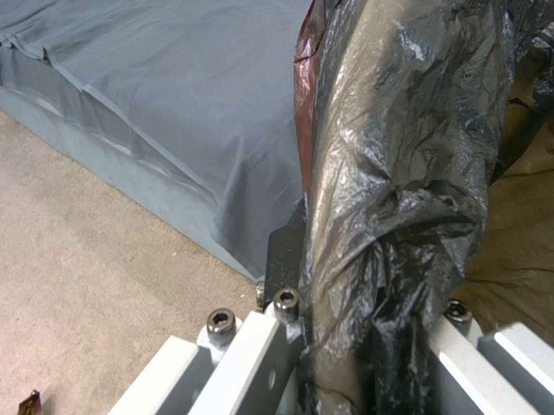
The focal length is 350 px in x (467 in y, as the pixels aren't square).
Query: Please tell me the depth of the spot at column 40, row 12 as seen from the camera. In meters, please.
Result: 0.927 m.
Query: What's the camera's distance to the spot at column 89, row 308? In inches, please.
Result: 28.1 in.
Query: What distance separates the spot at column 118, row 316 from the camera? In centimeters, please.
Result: 68.9 cm.
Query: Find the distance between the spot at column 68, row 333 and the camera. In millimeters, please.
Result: 689 mm.
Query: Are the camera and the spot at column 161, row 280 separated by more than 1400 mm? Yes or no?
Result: No.
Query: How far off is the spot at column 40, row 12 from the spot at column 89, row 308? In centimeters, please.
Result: 63.7 cm.
